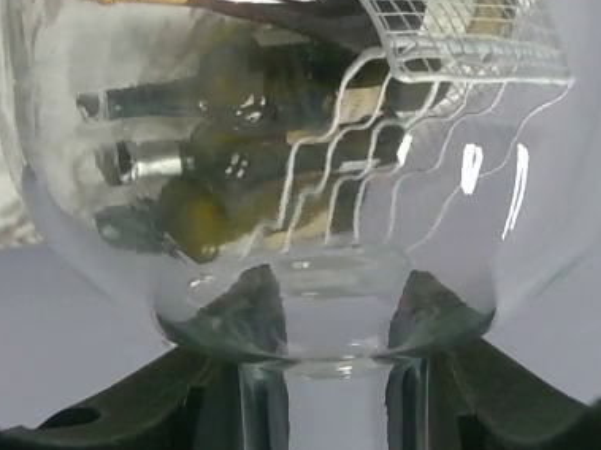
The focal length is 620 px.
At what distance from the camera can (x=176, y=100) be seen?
0.076 meters

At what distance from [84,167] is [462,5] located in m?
0.052

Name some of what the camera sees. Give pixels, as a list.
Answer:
- clear wine bottle (317, 130)

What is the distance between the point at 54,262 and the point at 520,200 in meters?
0.644

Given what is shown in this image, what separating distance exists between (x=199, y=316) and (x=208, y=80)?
0.033 m

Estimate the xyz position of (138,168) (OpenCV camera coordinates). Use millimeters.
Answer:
(-20, -7, 80)

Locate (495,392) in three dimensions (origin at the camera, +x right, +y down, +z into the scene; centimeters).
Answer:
(2.4, 2.0, 7.4)

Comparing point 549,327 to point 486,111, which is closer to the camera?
point 486,111

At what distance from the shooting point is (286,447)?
11.1cm

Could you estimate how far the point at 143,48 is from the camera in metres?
0.074

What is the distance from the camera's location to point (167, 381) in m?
0.085

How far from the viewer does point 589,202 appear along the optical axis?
0.292 ft

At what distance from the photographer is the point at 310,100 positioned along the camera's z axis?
72mm

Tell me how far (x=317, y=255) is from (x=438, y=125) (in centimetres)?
2.3

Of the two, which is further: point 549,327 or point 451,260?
point 549,327

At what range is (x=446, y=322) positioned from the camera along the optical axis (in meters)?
0.089

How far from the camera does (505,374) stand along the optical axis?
0.081 meters

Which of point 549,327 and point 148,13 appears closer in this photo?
point 148,13
